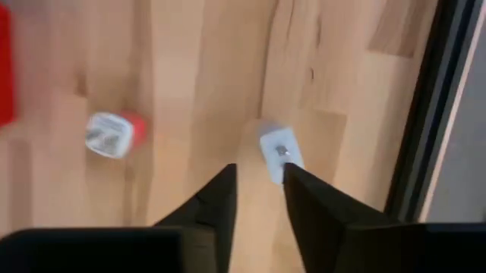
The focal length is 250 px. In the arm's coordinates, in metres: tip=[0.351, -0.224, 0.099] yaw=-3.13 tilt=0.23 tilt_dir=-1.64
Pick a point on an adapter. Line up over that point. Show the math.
Adapter: at (276, 150)
Where the gripper would land: (252, 138)
Error right in the picture ≈ 0.014 m
Error up in the picture ≈ -0.001 m
Picture right, in the arm's axes = (cos(yaw), sin(yaw)) = (cos(-3.13), sin(-3.13)) = (-1.000, -0.012)
Picture up, in the arm's axes = (-sin(yaw), cos(yaw)) = (0.012, -1.000)
Move = error right × picture right + error up × picture up = 0.014 × (-1.000, -0.012) + (-0.001) × (0.012, -1.000) = (-0.014, 0.001) m
Goal = tip + move = (0.351, -0.224) + (-0.014, 0.001) = (0.337, -0.223) m
Length of the move = √((-0.014)² + 0.001²) = 0.014 m
Lined up before moving (within 0.02 m)? 0.014 < 0.02, so yes
